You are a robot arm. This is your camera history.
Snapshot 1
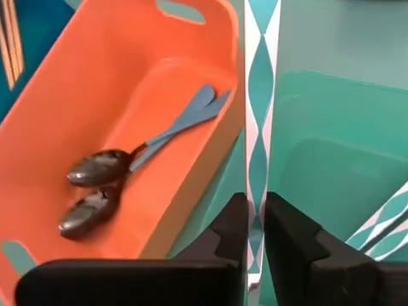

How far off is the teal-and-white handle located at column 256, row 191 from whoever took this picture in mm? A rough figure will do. 97 mm
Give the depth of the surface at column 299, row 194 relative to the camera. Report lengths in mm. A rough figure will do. 186 mm
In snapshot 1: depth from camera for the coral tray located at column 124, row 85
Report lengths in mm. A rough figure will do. 263 mm
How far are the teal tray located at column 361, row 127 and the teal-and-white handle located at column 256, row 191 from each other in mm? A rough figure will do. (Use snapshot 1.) 125 mm
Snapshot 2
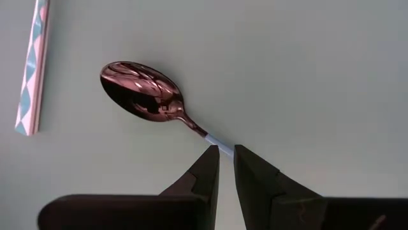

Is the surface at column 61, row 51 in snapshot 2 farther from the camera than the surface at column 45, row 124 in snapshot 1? no
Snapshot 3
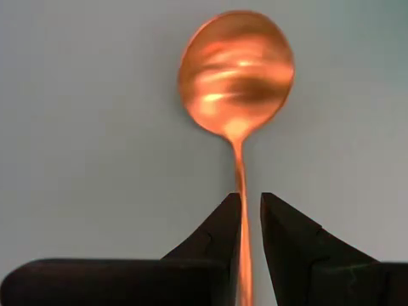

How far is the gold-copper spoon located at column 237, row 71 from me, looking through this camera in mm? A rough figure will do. 123 mm
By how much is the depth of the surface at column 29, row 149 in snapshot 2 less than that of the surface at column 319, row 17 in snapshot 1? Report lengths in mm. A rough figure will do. 31 mm
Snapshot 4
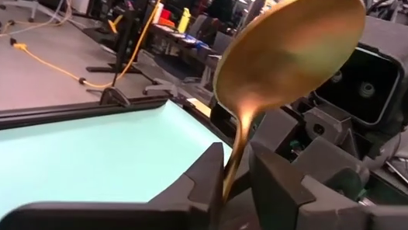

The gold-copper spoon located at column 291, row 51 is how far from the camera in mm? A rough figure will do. 102 mm
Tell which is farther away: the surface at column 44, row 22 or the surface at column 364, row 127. the surface at column 44, row 22
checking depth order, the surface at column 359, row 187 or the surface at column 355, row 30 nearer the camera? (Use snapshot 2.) the surface at column 355, row 30
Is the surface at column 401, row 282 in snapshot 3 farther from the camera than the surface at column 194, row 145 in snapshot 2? no
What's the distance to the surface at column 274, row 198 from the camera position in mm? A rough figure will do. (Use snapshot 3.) 97 mm
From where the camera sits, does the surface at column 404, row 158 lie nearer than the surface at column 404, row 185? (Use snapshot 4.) no
